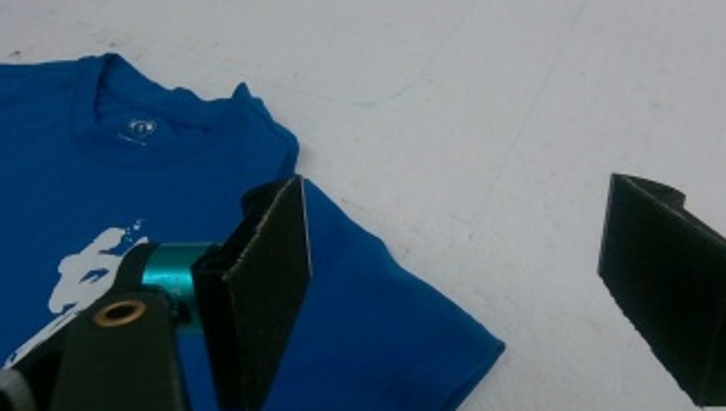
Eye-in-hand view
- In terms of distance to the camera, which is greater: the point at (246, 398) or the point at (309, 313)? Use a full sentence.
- Depth comparison of the point at (246, 398) and the point at (309, 313): the farther is the point at (309, 313).
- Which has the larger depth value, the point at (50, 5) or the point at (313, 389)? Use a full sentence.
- Between the point at (50, 5) and the point at (313, 389), the more distant from the lens is the point at (50, 5).
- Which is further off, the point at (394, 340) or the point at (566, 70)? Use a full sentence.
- In terms of distance to the camera, between the point at (394, 340) and the point at (566, 70) the larger belongs to the point at (566, 70).
